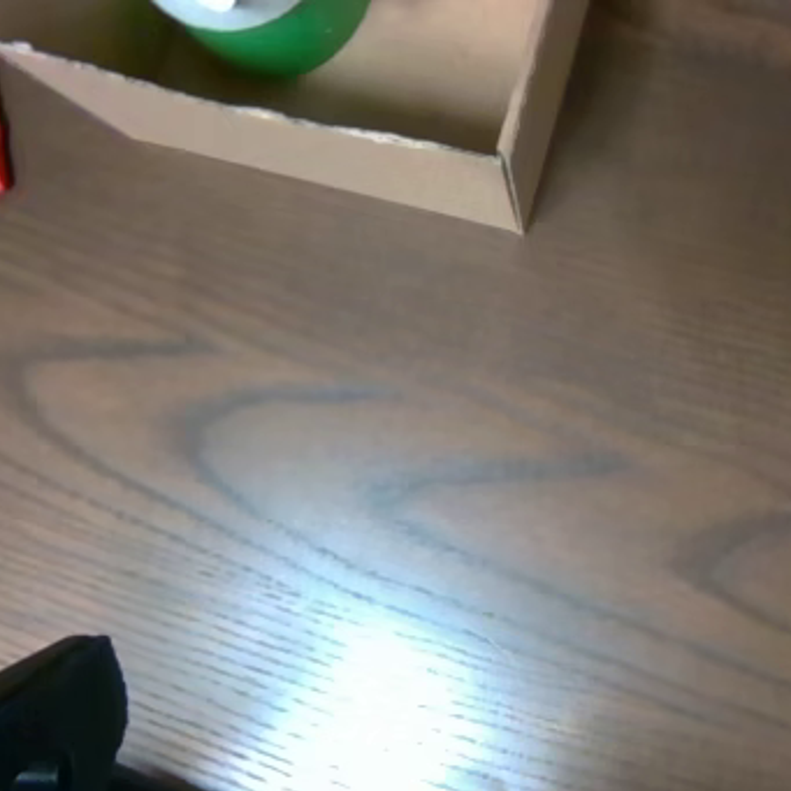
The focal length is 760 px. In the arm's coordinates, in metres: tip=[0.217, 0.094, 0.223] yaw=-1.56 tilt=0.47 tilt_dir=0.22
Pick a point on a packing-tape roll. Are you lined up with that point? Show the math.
Packing-tape roll: at (247, 42)
Where the gripper would land: (536, 513)
Offset right in the picture ≈ -0.115 m
Offset up in the picture ≈ 0.191 m
Picture right, in the arm's axes = (cos(yaw), sin(yaw)) = (cos(-1.56), sin(-1.56)) = (0.011, -1.000)
Picture up, in the arm's axes = (-sin(yaw), cos(yaw)) = (1.000, 0.011)
Move = offset right × picture right + offset up × picture up = -0.115 × (0.011, -1.000) + 0.191 × (1.000, 0.011) = (0.190, 0.117) m
New position = tip + move = (0.217, 0.094) + (0.190, 0.117) = (0.407, 0.211) m
Distance to move = √(0.190² + 0.117²) = 0.223 m
Lined up (within 0.02 m)? 0.223 ≥ 0.02, so no
